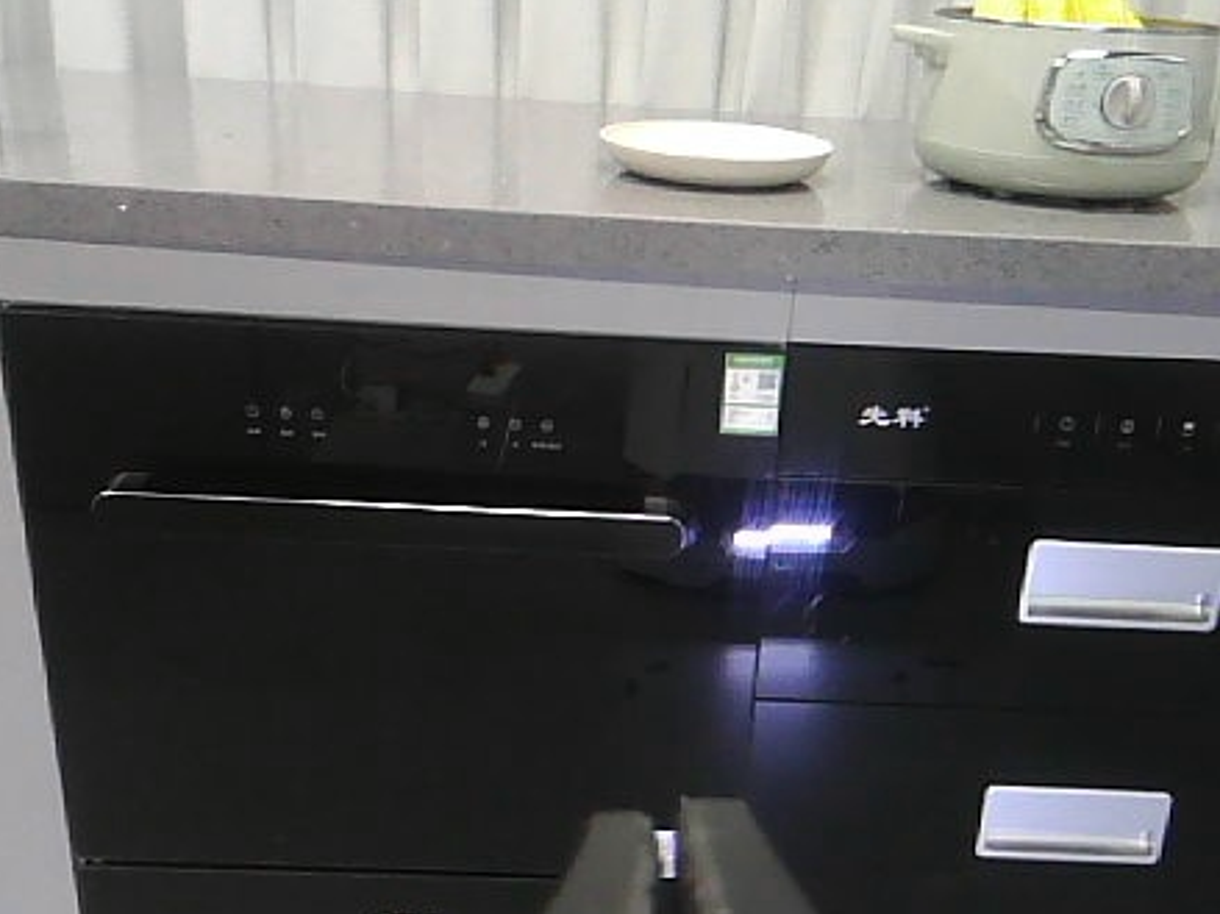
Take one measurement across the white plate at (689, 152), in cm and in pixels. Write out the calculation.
Physical span ≈ 18.4 cm
Endpoints: (612, 152), (832, 152)
Apparent span = 832 - 612 = 220 px
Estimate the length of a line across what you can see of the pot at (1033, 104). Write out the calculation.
Physical span ≈ 23.7 cm
Endpoints: (925, 99), (1214, 114)
Apparent span = sqrt((1214 - 925)^2 + (114 - 99)^2) = 289 px
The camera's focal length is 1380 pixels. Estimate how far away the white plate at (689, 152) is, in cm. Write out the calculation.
Distance = focal length * physical span / apparent span = 1380 * 18.4 / 220 = 115.4 cm
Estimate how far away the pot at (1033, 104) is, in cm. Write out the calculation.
Distance = focal length * physical span / apparent span = 1380 * 23.7 / 289 = 113.2 cm
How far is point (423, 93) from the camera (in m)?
1.540
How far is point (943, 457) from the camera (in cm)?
107.0
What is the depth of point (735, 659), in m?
1.158
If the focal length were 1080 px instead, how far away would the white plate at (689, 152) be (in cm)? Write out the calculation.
Distance = focal length * physical span / apparent span = 1080 * 18.4 / 220 = 90.3 cm
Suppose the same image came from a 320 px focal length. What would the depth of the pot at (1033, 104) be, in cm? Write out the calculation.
Distance = focal length * physical span / apparent span = 320 * 23.7 / 289 = 26.2 cm
